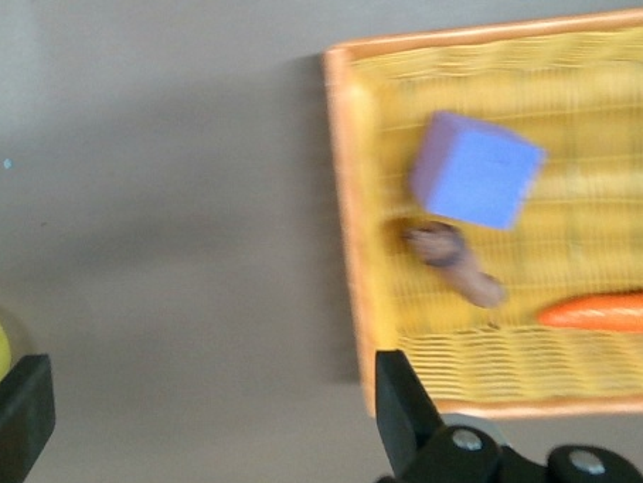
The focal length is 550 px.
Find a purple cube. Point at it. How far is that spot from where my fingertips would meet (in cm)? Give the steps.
Where the fingertips would meet: pixel (216, 360), depth ≈ 16.4 cm
Purple cube: pixel (473, 172), depth ≈ 36.5 cm
Forward = object depth − fingertip depth = 36.5 − 16.4 = 20.1 cm
Right of the fingertips ≈ 15.8 cm
Down from the fingertips ≈ -5.2 cm
Straight-line distance = √(forward² + right² + down²) = √(20.1² + 15.8² + (-5.2)²) = 26.1 cm
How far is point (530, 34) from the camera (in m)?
0.342
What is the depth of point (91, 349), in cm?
49.0
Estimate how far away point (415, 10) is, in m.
0.410
